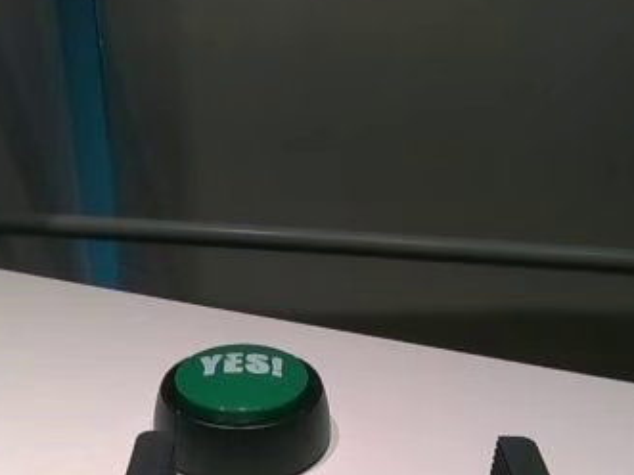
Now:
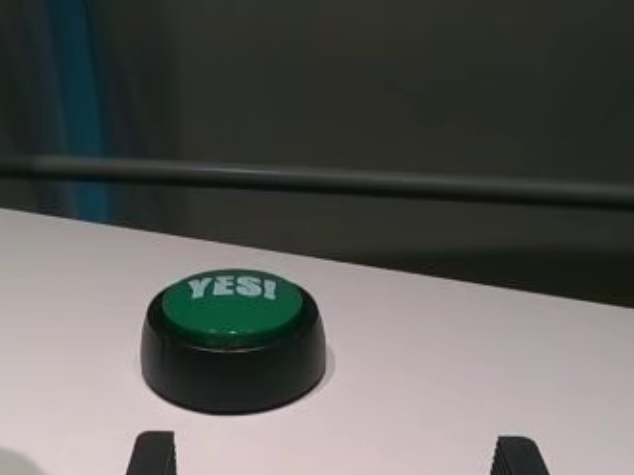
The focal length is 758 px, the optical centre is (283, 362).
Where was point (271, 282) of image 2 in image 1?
[278, 359]
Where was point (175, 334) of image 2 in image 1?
[187, 410]
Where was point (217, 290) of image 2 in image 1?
[227, 367]
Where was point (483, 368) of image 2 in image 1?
[480, 442]
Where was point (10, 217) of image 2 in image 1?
[28, 283]
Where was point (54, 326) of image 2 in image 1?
[71, 395]
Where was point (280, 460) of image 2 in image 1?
out of view
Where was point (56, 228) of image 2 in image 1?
[72, 295]
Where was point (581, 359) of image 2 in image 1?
[574, 433]
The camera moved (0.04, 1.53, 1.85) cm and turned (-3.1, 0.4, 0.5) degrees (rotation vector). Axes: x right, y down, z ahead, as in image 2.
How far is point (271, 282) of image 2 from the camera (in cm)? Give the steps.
In image 1: (278, 359)
Lens distortion: small
Without the rotation = (278, 359) rotated by (3.1, -0.4, -0.5) degrees = (272, 318)
Disparity in y = 318 − 282 = 36 px
Pixels from centre = 318 − 362 = -44 px
Depth = (focal length × move down − pixels from centre × move ahead) ÷ disparity = (758 × 1.53 − (-44) × 1.85) ÷ 36 = (1159.74 − (-81.4)) ÷ 36 = 1241.14 ÷ 36 = 34.5 cm
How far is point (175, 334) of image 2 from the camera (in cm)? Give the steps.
In image 1: (187, 410)
Lens distortion: small
Without the rotation = (187, 410) rotated by (3.1, -0.4, -0.5) degrees = (182, 370)
Disparity in y = 370 − 334 = 36 px
Pixels from centre = 370 − 362 = 8 px
Depth = (focal length × move down − pixels from centre × move ahead) ÷ disparity = (758 × 1.53 − 8 × 1.85) ÷ 36 = (1159.74 − 14.8) ÷ 36 = 1144.94 ÷ 36 = 31.8 cm
